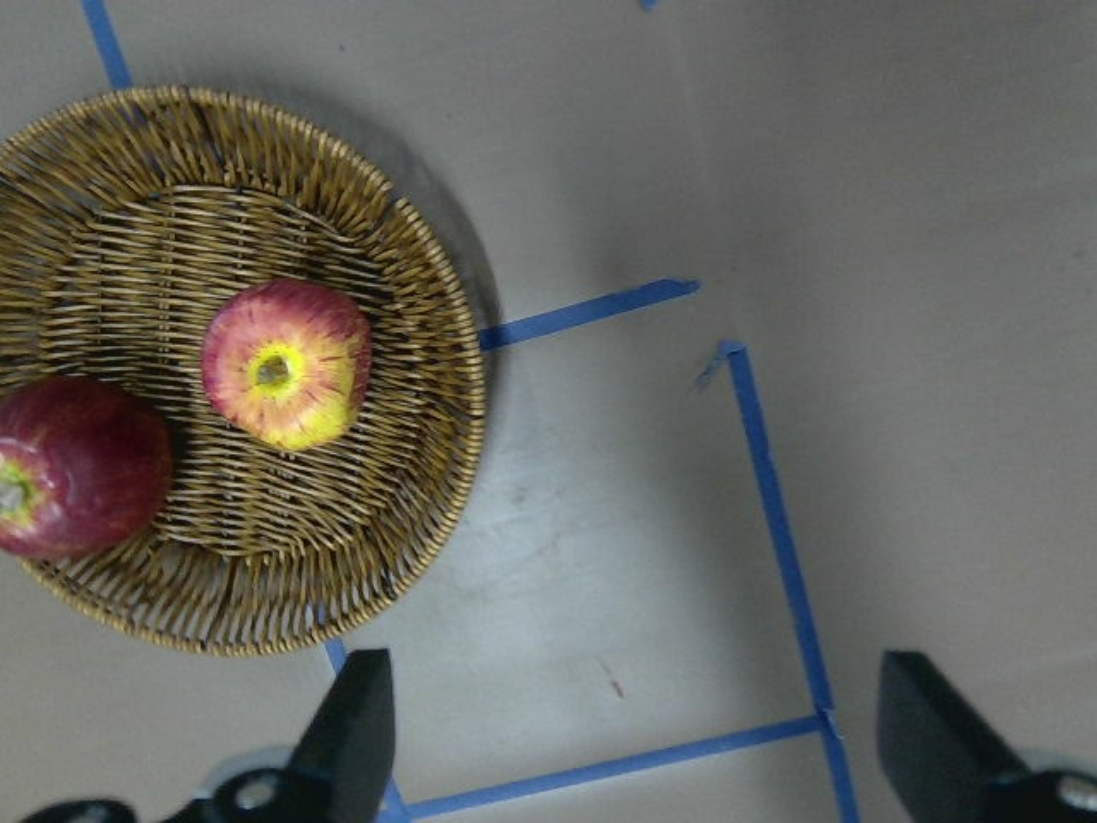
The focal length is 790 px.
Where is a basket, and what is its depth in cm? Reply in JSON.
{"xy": [155, 201], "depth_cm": 35.2}
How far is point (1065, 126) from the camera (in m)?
0.341
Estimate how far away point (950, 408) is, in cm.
36.9
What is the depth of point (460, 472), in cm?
34.8
